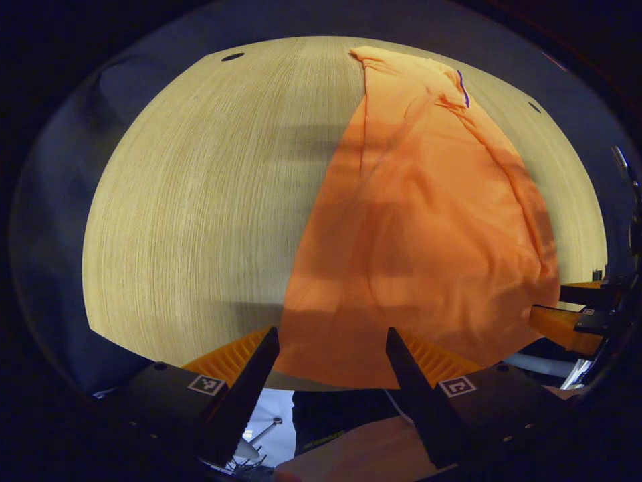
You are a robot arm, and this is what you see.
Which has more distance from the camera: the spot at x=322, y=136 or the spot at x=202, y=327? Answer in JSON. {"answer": "spot at x=322, y=136"}
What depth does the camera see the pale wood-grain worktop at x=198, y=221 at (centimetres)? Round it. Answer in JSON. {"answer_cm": 19}
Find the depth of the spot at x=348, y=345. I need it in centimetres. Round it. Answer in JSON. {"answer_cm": 16}
